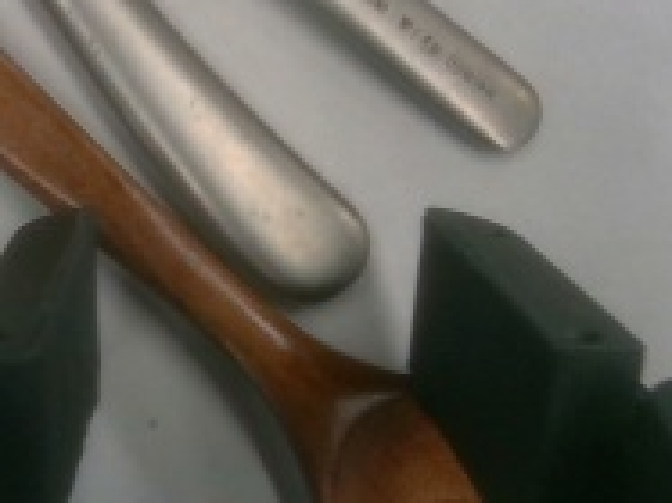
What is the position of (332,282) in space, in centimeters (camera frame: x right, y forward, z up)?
(-0.1, 11.4, -0.4)

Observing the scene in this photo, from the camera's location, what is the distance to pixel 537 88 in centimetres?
13.1

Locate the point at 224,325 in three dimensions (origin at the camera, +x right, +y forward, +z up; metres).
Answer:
(-0.016, 0.109, -0.010)

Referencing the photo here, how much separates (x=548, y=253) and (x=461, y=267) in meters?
0.048

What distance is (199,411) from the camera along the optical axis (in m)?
0.113

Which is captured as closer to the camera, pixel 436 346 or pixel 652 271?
pixel 436 346

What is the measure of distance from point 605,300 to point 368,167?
0.043 m

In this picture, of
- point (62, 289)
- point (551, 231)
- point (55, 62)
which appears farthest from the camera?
point (551, 231)

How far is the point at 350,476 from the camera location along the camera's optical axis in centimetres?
9.1

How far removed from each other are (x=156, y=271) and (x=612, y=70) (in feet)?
0.266

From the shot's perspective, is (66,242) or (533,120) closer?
(66,242)

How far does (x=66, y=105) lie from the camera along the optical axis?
10.9 cm

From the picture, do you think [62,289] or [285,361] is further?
[285,361]

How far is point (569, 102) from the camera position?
13.3 cm

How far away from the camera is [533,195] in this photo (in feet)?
0.427

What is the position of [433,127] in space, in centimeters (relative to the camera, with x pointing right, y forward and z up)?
(1.4, 12.6, 1.9)

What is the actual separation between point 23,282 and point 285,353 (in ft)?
0.148

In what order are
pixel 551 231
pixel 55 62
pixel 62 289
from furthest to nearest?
pixel 551 231 > pixel 55 62 > pixel 62 289

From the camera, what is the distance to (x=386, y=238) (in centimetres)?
12.3

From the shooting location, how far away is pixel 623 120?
0.135 m

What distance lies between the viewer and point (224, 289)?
0.357 feet

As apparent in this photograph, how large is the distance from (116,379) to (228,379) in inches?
0.64

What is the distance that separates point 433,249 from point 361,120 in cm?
3.7
